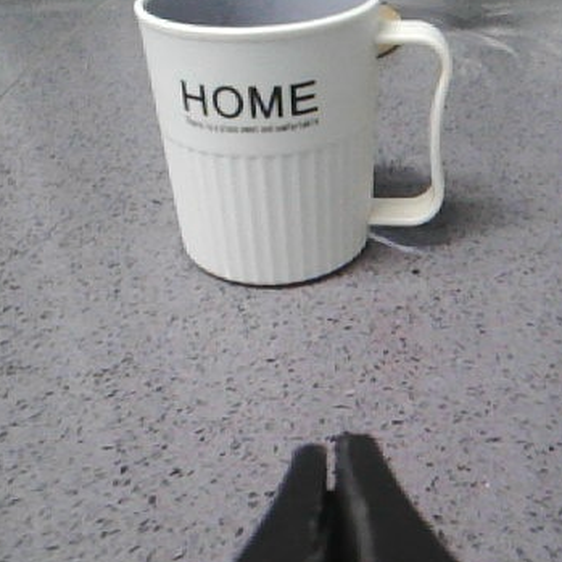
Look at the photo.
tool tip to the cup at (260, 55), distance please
0.165m
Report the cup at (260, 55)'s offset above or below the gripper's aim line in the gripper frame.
up 0.050m
